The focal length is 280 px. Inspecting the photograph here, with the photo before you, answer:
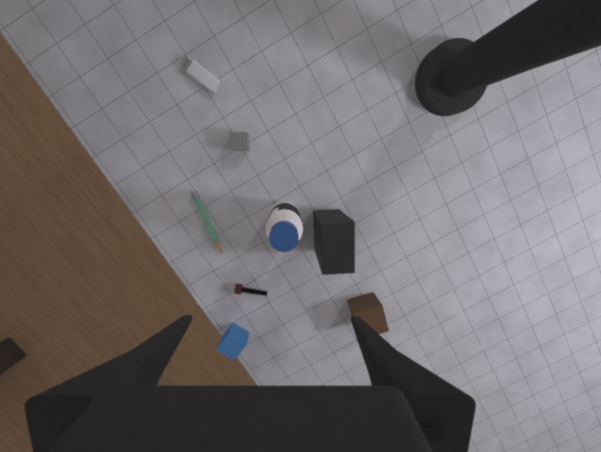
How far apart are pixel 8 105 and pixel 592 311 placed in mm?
1983

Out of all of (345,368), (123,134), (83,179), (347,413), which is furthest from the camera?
(83,179)

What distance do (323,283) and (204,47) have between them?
361 mm

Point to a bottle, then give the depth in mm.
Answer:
(283, 230), 275 mm

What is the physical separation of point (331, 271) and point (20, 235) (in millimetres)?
1663

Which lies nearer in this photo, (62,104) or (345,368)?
(62,104)

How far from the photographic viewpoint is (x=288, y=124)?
37.4 centimetres

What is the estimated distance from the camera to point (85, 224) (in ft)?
4.233

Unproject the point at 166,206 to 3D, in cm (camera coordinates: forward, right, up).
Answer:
(38.9, -19.0, 2.7)

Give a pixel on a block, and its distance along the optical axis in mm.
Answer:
(239,141), 354 mm

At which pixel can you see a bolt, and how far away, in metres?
[250, 291], 0.411 metres

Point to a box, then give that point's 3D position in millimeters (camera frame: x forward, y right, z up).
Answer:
(335,241), at (309, 39, -18)

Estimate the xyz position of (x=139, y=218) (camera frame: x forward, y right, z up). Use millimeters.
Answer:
(392, -229, 10)

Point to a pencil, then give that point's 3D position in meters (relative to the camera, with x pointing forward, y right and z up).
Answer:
(206,219), at (0.387, -0.132, 0.008)

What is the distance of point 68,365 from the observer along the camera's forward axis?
1438 mm

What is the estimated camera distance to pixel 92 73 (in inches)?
13.80

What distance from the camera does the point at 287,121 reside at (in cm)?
37.3

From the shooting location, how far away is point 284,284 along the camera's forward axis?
0.422 meters

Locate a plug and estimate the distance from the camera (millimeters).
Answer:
[201,74], 347 millimeters

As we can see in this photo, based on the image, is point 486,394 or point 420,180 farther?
point 486,394

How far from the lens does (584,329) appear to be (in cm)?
46.2

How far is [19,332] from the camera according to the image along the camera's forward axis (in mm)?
1389

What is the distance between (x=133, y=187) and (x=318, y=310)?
0.324 m
